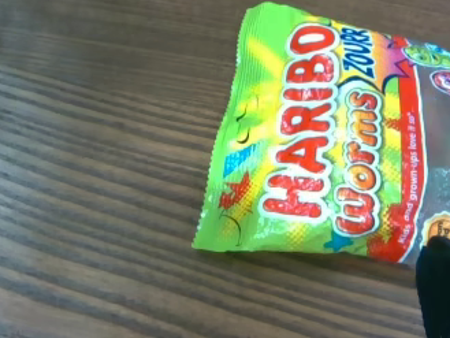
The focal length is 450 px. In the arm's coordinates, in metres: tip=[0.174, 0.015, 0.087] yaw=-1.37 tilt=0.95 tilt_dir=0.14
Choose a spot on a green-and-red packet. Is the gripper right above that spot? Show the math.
Green-and-red packet: at (397, 141)
Spot straight below the gripper: (169, 301)
Error right in the picture ~ 0.092 m
Error up in the picture ~ 0.059 m
Picture right, in the arm's axes = (cos(yaw), sin(yaw)) = (cos(-1.37), sin(-1.37)) = (0.199, -0.980)
Picture up, in the arm's axes = (-sin(yaw), cos(yaw)) = (0.980, 0.199)
Move = error right * picture right + error up * picture up = 0.092 * (0.199, -0.980) + 0.059 * (0.980, 0.199) = (0.076, -0.078) m
Goal = tip + move = (0.174, 0.015) + (0.076, -0.078) = (0.250, -0.063) m
Distance to move = sqrt(0.076**2 + (-0.078)**2) = 0.109 m
Lined up (within 0.02 m)? 0.109 >= 0.02, so no
